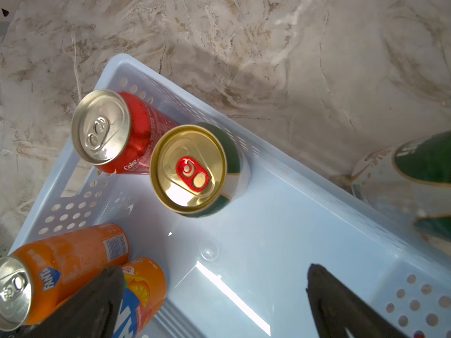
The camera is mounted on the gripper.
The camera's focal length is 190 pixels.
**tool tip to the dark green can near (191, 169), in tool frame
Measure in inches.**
left: 0.7 in, then up: 1.1 in, then forward: 1.9 in

